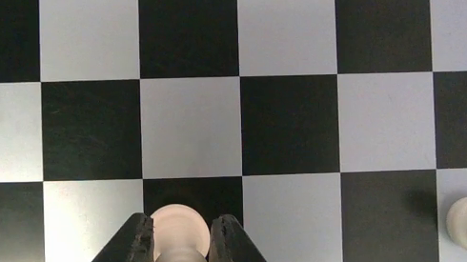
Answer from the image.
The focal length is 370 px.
<question>How much do I need to move up or down, in my own frame, to center the gripper on the board at [255, 50], in mm? Format: JSON Count up as positive.</question>
<answer>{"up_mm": 33}</answer>
<question>how far ahead along the gripper direction is the board at [255, 50]
(Unit: mm) Format: JSON</question>
<answer>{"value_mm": 44}</answer>
<question>For the board at [255, 50], what's the left/right correction for the gripper, in mm? Format: JSON Use signs: + is right.</question>
<answer>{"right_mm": 22}</answer>
